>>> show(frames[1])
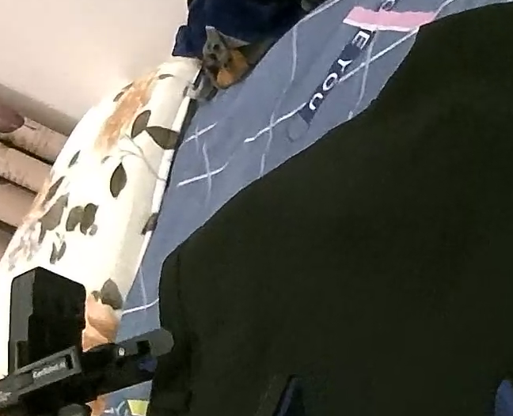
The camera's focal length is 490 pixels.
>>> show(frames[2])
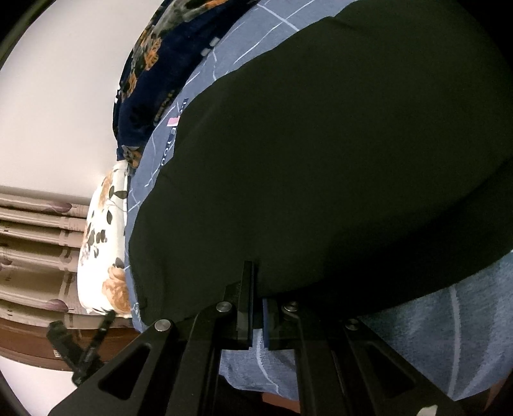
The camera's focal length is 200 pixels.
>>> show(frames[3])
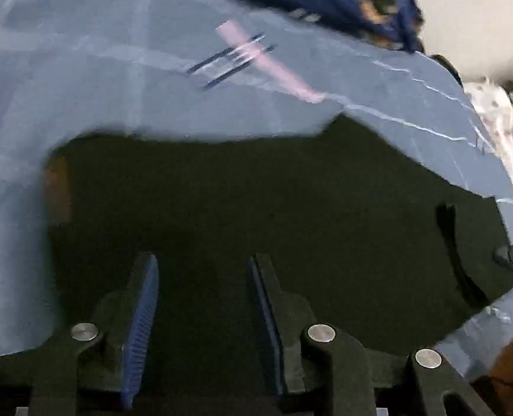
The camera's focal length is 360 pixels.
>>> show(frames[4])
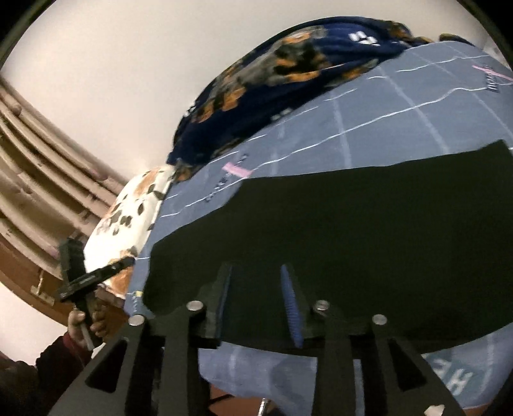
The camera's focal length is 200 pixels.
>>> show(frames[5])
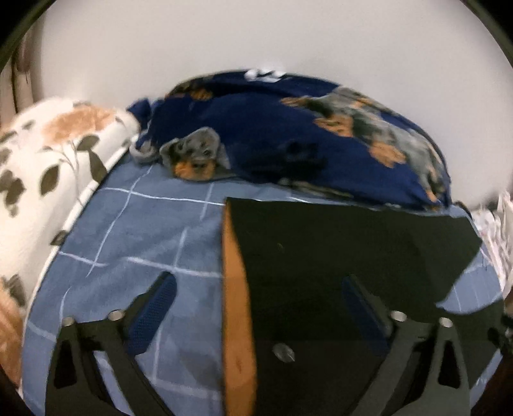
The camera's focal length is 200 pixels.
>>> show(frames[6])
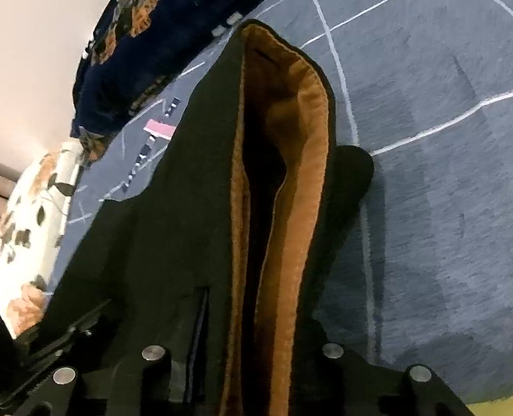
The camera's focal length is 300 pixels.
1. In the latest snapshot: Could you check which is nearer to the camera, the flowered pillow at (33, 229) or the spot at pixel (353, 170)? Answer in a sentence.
Of the spot at pixel (353, 170) and the flowered pillow at (33, 229), the one nearer the lens is the spot at pixel (353, 170).
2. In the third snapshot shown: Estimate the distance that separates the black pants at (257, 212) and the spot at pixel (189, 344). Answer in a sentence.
Going straight from the black pants at (257, 212) to the spot at pixel (189, 344) covers 3.9 inches.
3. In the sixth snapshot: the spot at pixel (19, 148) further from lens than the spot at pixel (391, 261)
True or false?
True
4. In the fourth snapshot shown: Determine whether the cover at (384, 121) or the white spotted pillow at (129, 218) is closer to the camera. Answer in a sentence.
Depth-wise, of the cover at (384, 121) and the white spotted pillow at (129, 218), the nearer is the cover.
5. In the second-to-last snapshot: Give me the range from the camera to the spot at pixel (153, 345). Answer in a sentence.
The depth of the spot at pixel (153, 345) is 5.5 inches.
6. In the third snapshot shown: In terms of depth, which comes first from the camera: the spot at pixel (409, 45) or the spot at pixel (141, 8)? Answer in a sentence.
Checking the spot at pixel (409, 45) against the spot at pixel (141, 8), the one with less depth is the spot at pixel (141, 8).
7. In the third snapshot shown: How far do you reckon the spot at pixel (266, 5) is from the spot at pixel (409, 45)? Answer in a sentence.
The estimated distance from the spot at pixel (409, 45) to the spot at pixel (266, 5) is 15.0 inches.
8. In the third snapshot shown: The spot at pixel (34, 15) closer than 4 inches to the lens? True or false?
False
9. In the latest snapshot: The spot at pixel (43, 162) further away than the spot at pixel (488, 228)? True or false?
True
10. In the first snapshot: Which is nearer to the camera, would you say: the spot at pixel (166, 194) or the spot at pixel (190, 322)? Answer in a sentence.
Of the spot at pixel (166, 194) and the spot at pixel (190, 322), the one in front from the camera's view is the spot at pixel (190, 322).
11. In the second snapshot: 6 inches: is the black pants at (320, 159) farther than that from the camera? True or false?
False
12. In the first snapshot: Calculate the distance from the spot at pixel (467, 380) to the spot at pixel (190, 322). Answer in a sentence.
The straight-line distance between the spot at pixel (467, 380) and the spot at pixel (190, 322) is 9.2 inches.
